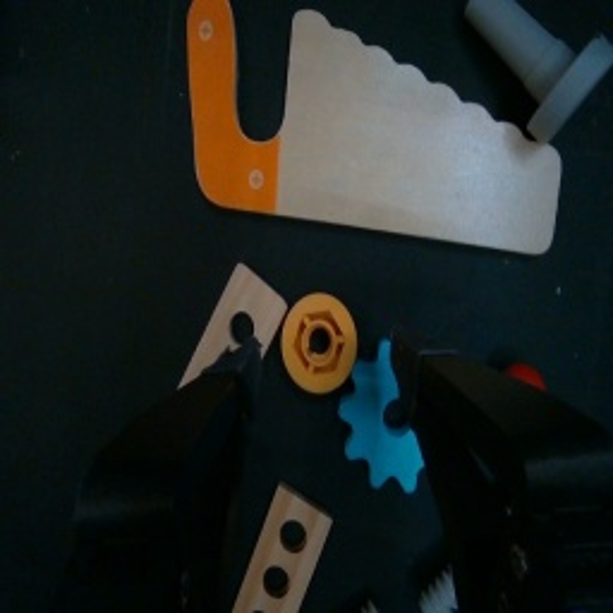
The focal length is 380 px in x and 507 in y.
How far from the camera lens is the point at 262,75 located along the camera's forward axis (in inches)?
7.09

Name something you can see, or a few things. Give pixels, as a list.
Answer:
- blue gear (384, 405)

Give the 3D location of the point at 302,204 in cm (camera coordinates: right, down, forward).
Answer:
(-0.3, -3.6, 18.0)

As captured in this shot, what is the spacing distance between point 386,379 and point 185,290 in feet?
0.33

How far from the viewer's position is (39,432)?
0.607 feet

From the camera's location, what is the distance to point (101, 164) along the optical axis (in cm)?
18.1

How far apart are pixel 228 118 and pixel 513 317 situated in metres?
0.15

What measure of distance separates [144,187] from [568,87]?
18.9cm

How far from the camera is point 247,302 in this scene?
17.9cm

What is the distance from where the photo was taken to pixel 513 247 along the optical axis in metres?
0.18

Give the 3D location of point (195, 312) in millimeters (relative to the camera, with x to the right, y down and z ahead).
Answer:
(-55, 3, 182)

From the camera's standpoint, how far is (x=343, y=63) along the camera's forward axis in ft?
0.59

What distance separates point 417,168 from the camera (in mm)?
179

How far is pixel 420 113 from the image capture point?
0.585 feet

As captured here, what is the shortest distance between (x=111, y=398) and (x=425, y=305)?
0.16m
